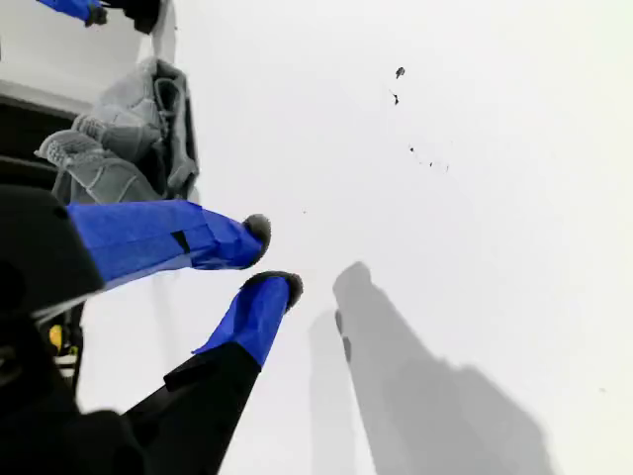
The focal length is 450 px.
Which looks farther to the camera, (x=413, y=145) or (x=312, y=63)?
(x=312, y=63)

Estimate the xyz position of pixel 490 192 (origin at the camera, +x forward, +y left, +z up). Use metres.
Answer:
(0.112, -0.042, 0.011)

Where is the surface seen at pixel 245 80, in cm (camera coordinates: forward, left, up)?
(26.9, 4.5, 9.4)

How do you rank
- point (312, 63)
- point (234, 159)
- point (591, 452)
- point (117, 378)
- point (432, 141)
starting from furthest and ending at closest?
point (117, 378) → point (234, 159) → point (312, 63) → point (432, 141) → point (591, 452)

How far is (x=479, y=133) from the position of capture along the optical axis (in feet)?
0.384

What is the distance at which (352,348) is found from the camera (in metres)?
0.149

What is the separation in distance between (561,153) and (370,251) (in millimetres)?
66

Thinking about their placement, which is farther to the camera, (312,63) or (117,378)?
(117,378)

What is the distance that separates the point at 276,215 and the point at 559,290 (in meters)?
0.136

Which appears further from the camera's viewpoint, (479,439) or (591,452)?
(479,439)

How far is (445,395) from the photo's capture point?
0.115 m

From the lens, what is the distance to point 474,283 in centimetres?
11.2

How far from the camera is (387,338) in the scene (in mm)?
136

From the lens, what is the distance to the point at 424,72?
138 mm

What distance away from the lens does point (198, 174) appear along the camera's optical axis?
32.0cm

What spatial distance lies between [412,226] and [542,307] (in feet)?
0.148

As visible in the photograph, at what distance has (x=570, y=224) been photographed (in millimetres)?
94

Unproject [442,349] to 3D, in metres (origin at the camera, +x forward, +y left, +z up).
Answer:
(0.118, -0.032, -0.030)

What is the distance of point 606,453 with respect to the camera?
0.083 m

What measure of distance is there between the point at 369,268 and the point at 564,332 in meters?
0.065

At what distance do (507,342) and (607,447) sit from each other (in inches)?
1.06

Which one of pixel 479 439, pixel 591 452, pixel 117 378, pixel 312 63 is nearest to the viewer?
pixel 591 452

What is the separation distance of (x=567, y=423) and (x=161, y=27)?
22.15 inches
